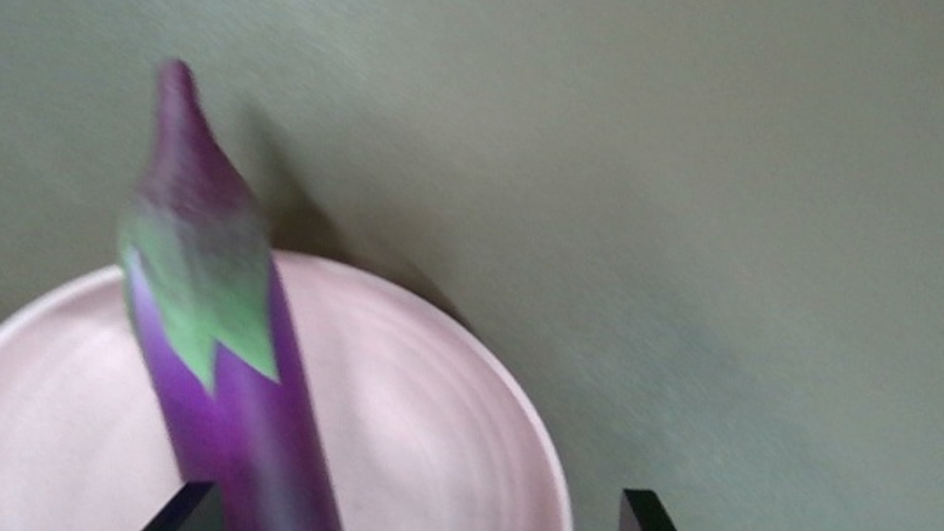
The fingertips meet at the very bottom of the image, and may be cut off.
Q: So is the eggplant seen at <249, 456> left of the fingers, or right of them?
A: Left
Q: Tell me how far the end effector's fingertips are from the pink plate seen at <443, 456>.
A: Roughly 2.3in
